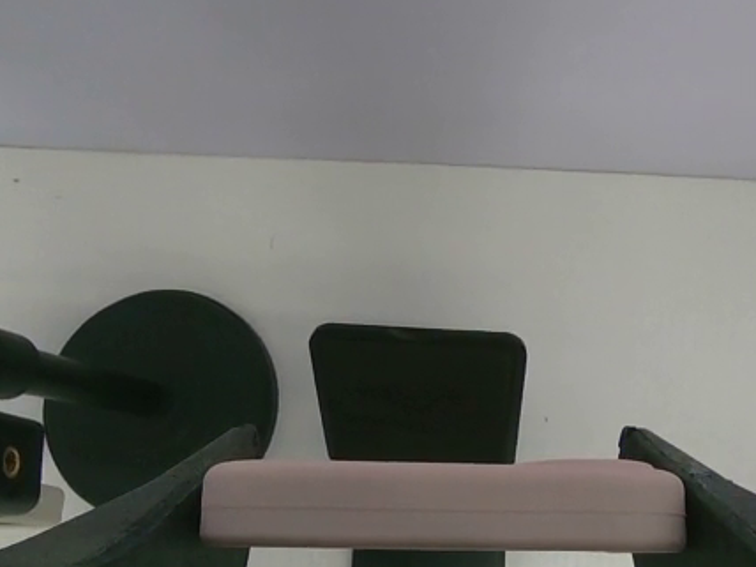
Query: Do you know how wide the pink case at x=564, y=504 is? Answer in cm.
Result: 1.2 centimetres
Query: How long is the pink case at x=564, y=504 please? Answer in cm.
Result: 7.5 centimetres
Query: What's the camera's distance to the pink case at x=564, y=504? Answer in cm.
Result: 10.4 centimetres
